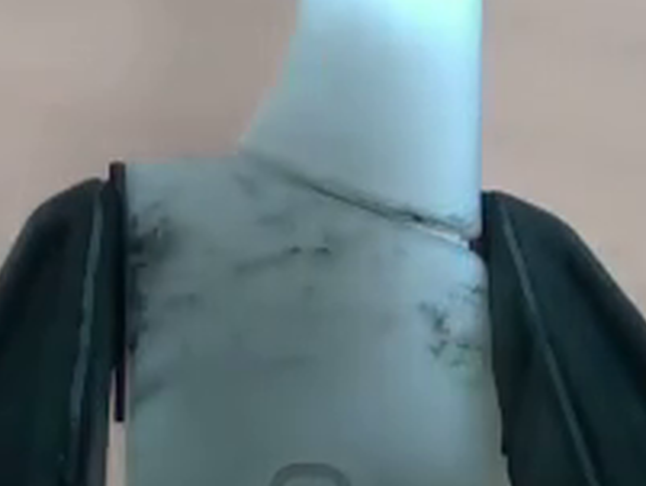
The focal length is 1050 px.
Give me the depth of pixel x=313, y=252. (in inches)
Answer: 4.8 in
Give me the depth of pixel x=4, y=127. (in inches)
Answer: 20.8 in
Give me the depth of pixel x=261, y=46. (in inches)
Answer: 22.6 in
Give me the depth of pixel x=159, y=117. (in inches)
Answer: 21.2 in
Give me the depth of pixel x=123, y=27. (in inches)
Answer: 22.9 in
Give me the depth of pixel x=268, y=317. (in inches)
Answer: 4.7 in
